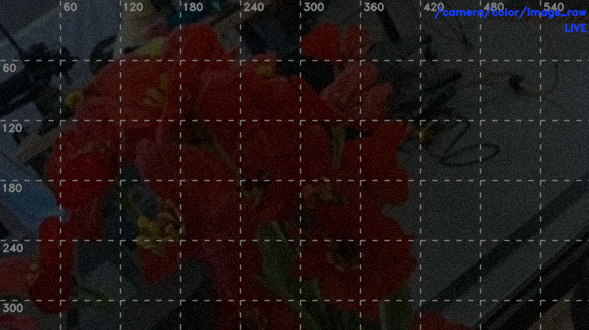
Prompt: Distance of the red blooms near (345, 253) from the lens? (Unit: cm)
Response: 15.0

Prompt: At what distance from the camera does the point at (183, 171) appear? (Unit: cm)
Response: 13.4

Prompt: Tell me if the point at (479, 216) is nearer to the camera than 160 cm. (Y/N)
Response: N

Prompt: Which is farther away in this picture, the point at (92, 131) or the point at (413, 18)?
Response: point at (413, 18)

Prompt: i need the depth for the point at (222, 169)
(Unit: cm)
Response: 13.8

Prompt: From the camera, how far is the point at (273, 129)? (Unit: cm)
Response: 15.1

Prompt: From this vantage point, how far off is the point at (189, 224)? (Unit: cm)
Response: 13.5

